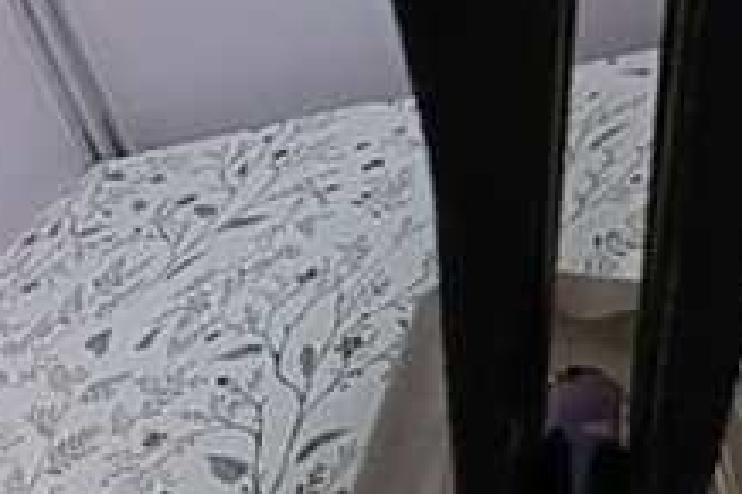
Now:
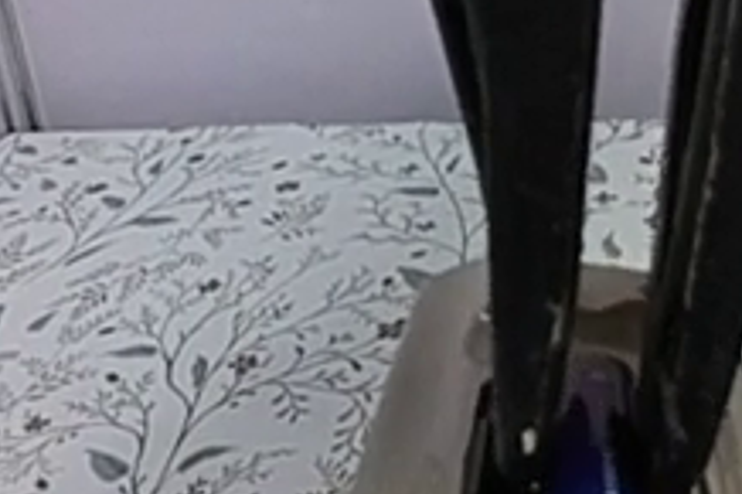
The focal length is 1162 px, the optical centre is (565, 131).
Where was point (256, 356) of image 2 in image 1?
[361, 335]
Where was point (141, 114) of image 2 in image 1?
[222, 120]
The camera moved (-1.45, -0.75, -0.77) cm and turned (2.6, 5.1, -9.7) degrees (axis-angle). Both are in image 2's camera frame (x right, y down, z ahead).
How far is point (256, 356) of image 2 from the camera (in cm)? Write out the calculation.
In image 1: (361, 335)
Lens distortion: too large to triangulate
Depth ≈ 54.1 cm
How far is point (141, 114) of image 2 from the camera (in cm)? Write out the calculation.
In image 1: (222, 120)
Lens distortion: too large to triangulate
Depth ≈ 92.6 cm
